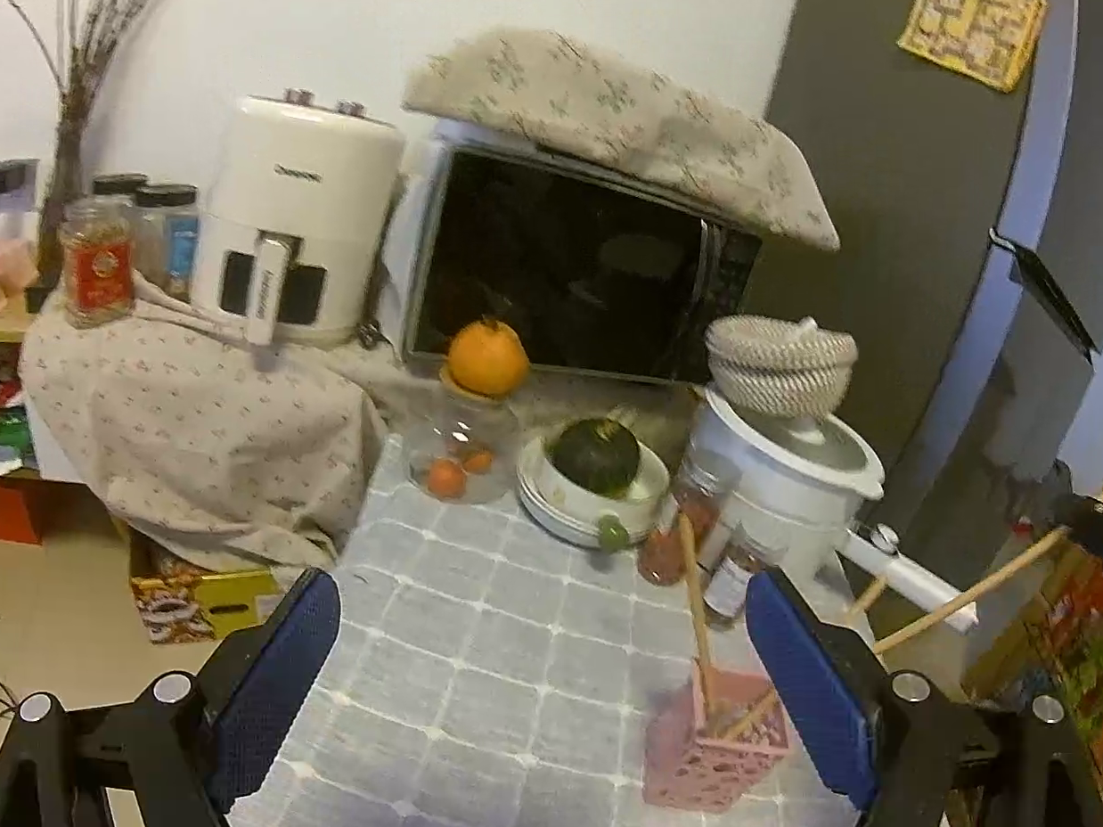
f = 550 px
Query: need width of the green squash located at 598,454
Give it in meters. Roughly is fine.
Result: 0.09 meters, roughly.
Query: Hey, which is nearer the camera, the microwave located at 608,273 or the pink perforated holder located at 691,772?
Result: The pink perforated holder is closer.
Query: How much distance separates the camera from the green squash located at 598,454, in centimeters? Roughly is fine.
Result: 59 centimeters, roughly.
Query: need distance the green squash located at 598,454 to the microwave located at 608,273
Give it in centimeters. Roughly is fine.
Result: Best guess: 23 centimeters.
